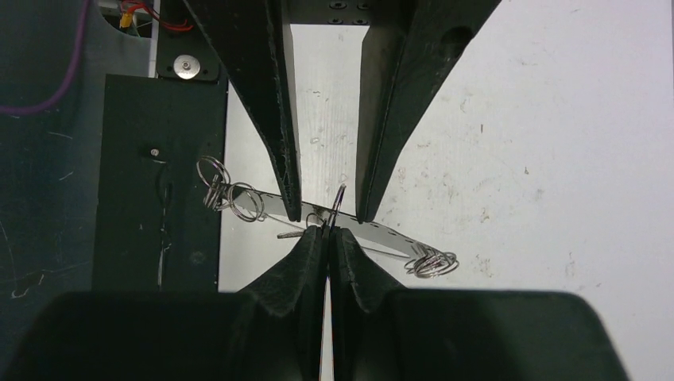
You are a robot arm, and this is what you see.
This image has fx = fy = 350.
which nearer the spot at pixel (468,204) or the spot at pixel (185,163): The spot at pixel (185,163)
the spot at pixel (393,79) to the spot at pixel (185,163) dist: 36.1 cm
farther target (the spot at pixel (151,60), the spot at pixel (613,105)): The spot at pixel (613,105)
viewer distance to the spot at pixel (567,217): 50.9 cm
dist the spot at pixel (151,60) to the spot at pixel (613,105): 67.1 cm
nearer item, the spot at pixel (174,249) vs the spot at pixel (393,79): The spot at pixel (393,79)
